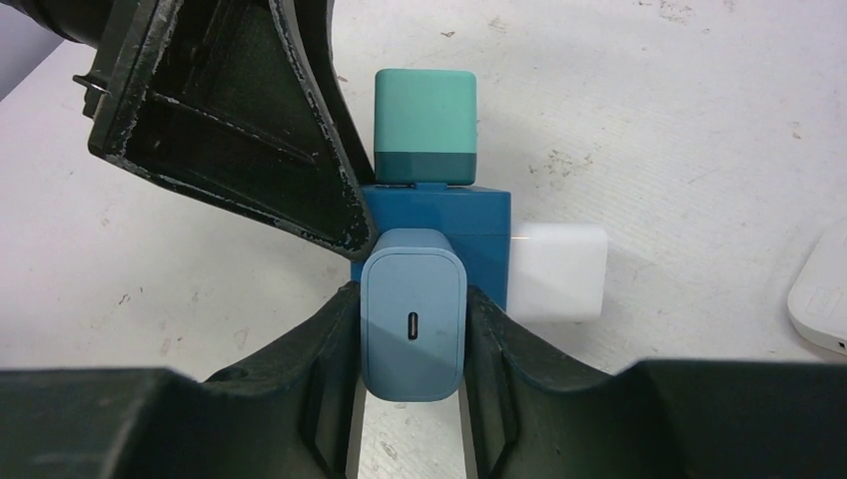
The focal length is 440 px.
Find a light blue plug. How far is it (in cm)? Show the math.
Pixel: (413, 273)
Edge pixels: (361, 315), (464, 315)
Size in pixels = 464 - 361 = 103 px
Actual size ≈ 2.7 cm
Depth = focal length * actual size / size in pixels = 440 * 2.7 / 103 = 11.5 cm
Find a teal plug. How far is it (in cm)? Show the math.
Pixel: (424, 119)
Edge pixels: (375, 127), (475, 127)
Size in pixels = 475 - 375 = 100 px
Actual size ≈ 4.0 cm
Depth = focal length * actual size / size in pixels = 440 * 4.0 / 100 = 17.6 cm
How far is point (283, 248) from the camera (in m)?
0.301
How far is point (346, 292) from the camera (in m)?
0.128
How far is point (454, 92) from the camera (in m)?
0.171
